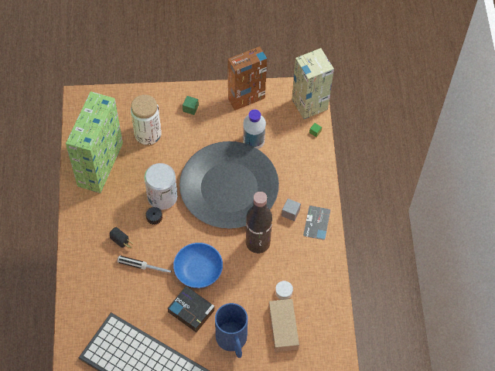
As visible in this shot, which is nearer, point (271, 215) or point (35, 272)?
point (271, 215)

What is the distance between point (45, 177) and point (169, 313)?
1.280m

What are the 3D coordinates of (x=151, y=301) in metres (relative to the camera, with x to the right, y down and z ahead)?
(-0.224, 0.272, 2.416)

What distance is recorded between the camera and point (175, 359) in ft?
7.648

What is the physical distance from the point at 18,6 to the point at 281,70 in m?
1.030

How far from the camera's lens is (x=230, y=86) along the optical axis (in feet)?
8.578

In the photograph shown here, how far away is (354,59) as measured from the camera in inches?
148.82

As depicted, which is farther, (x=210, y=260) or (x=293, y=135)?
(x=293, y=135)

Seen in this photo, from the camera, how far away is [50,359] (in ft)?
10.549

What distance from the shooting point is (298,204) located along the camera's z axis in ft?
8.218

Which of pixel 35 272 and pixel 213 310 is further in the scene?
pixel 35 272

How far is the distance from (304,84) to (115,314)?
727 millimetres

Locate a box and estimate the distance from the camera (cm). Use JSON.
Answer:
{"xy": [94, 141], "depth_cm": 238.1}

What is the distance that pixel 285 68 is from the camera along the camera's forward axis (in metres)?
3.758

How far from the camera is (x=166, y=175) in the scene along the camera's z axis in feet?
8.050

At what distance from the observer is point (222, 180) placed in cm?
257.0

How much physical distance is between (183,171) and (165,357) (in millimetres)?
483

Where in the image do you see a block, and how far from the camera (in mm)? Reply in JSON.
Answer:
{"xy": [291, 209], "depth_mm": 2497}

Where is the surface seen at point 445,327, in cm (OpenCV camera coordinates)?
(57.7, 41.3, 299.3)
